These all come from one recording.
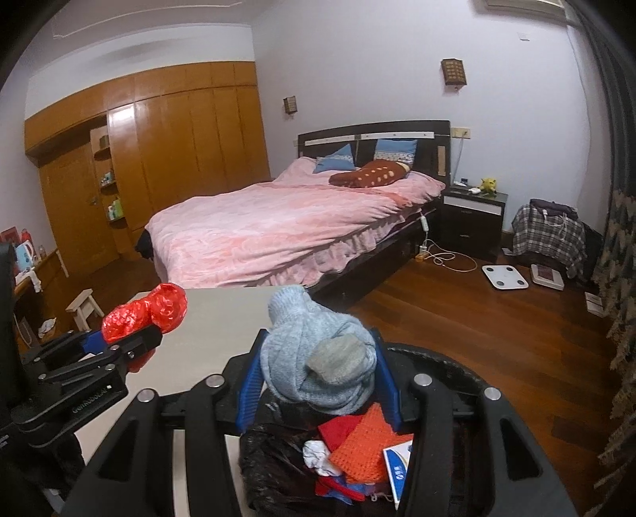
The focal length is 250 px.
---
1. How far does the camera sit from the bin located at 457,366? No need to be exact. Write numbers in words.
Thirty-one centimetres.
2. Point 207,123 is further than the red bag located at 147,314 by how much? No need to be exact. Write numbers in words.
Two hundred fifty-nine centimetres.
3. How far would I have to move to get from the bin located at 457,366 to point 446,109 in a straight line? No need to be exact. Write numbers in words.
Two hundred fourteen centimetres.
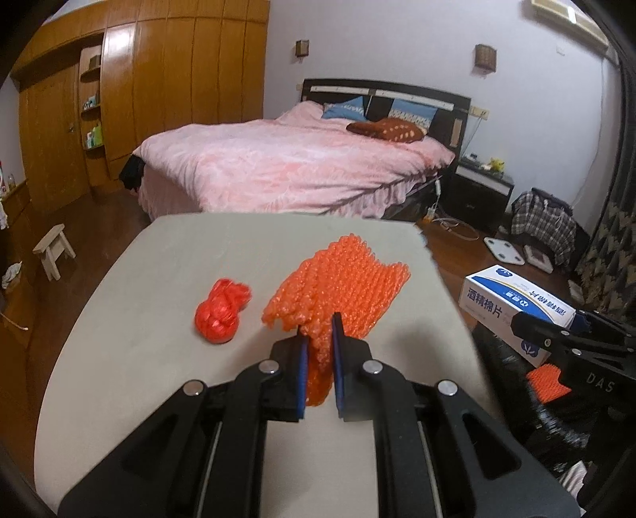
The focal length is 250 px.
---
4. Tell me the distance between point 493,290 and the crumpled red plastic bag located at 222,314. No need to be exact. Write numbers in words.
Twenty-six centimetres.
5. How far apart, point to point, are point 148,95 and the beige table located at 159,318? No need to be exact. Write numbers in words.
Three hundred seven centimetres.
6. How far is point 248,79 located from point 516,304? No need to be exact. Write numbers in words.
Three hundred eighty-six centimetres.
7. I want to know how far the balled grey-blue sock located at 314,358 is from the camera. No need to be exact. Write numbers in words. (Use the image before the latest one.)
Nine centimetres.
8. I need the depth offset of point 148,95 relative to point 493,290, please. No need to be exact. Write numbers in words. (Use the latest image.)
One hundred sixty-three centimetres.
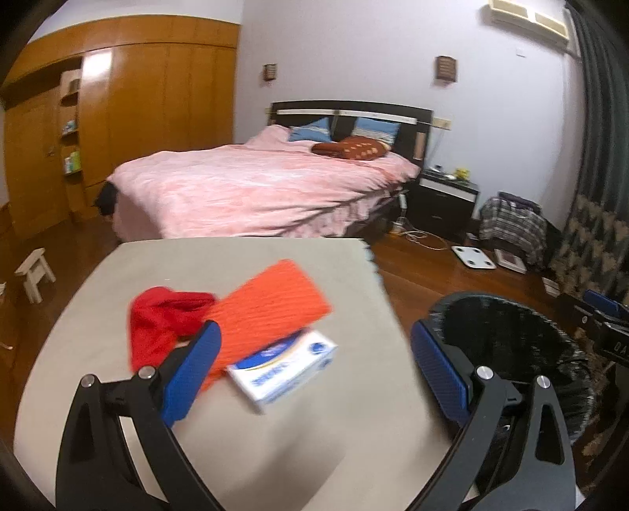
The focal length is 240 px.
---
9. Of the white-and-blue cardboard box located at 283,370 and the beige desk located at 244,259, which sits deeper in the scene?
The beige desk.
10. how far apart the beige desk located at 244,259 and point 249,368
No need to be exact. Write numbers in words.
Twenty-five centimetres.
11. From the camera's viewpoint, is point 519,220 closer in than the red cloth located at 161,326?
Nope.
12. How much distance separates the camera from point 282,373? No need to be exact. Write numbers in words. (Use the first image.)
Nine centimetres.
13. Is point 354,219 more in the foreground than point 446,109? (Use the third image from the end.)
Yep.
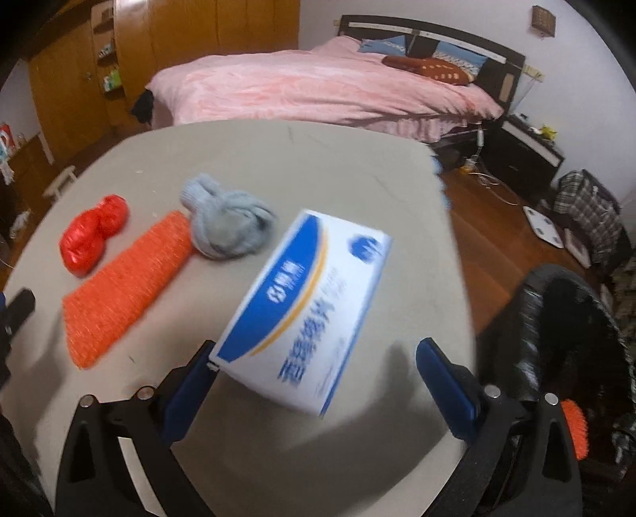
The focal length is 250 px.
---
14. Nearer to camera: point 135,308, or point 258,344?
Point 258,344.
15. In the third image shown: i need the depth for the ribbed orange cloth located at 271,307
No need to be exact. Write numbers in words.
Twenty-four centimetres.
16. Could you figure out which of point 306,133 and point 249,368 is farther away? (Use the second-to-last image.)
Point 306,133.
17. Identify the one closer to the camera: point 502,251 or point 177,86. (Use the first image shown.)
Point 502,251.
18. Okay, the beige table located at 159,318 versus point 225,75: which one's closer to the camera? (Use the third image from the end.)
The beige table located at 159,318.
